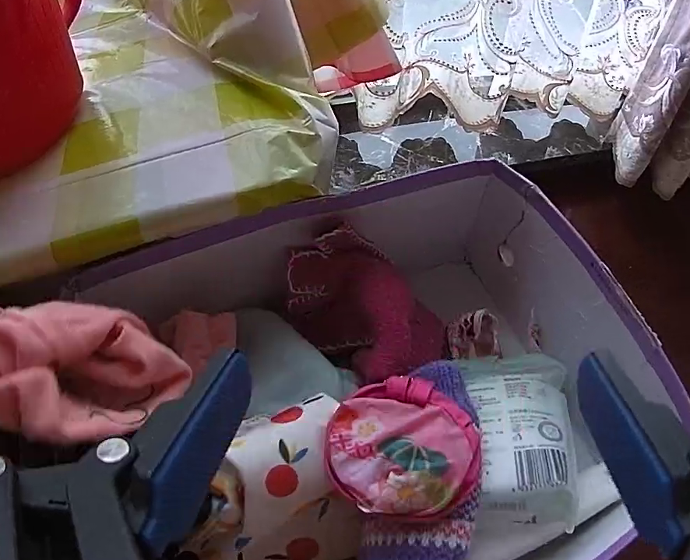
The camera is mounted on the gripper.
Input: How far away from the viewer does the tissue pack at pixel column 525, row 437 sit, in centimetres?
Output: Close to 24.5 centimetres.
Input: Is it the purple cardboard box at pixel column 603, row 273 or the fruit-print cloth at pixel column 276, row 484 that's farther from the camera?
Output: Looks like the purple cardboard box.
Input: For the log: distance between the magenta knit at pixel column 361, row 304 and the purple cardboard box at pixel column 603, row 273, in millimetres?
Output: That's roughly 151 millimetres.
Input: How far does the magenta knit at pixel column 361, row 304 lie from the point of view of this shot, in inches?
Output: That's 12.1 inches.
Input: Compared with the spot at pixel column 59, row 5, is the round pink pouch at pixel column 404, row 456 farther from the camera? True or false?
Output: False.
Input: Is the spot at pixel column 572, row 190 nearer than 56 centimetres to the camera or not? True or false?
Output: False.
